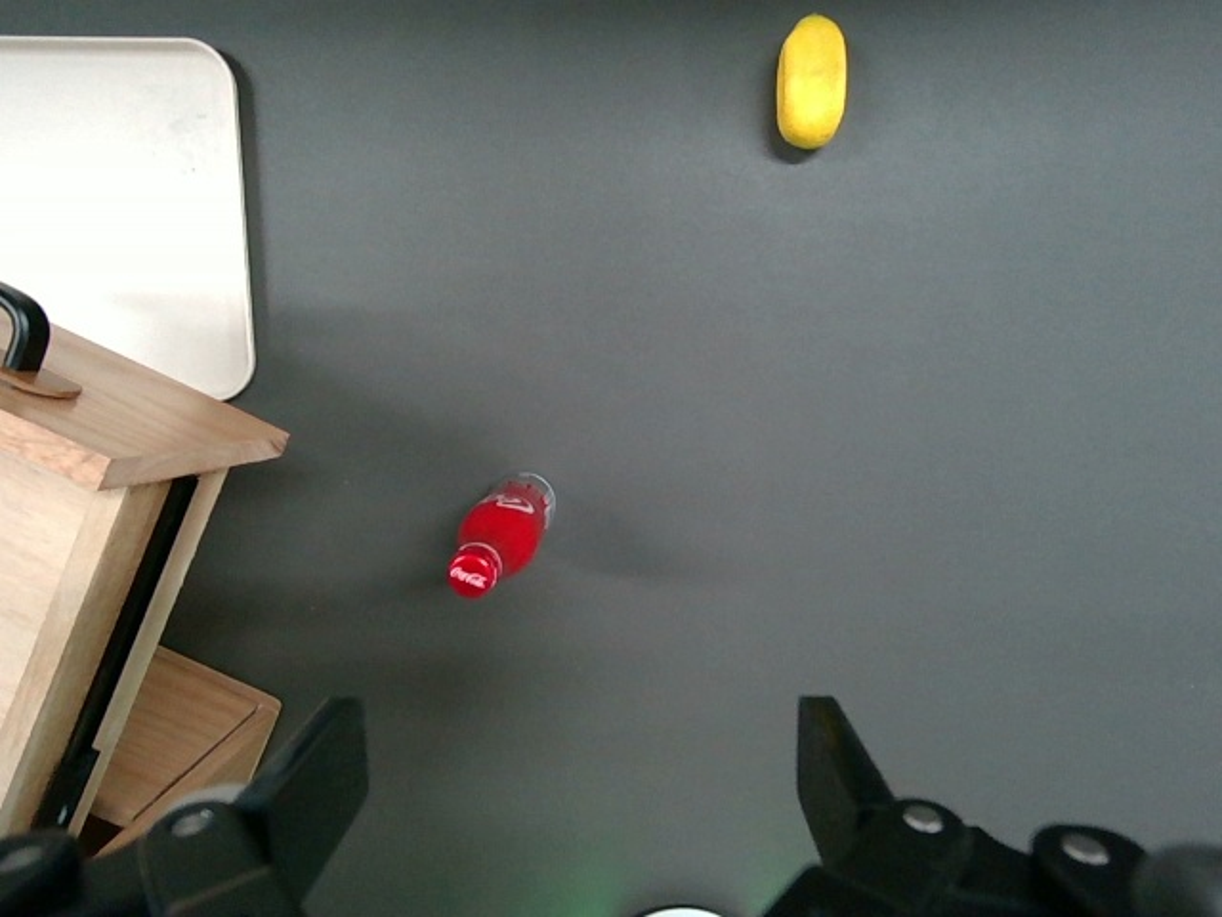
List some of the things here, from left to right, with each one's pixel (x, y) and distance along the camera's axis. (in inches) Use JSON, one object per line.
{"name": "wooden cabinet", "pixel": [109, 491], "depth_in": 12.5}
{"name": "white tray", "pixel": [123, 205], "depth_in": 22.8}
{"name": "red coca-cola bottle", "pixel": [505, 530], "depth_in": 18.7}
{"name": "yellow mango", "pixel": [812, 65], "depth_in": 20.1}

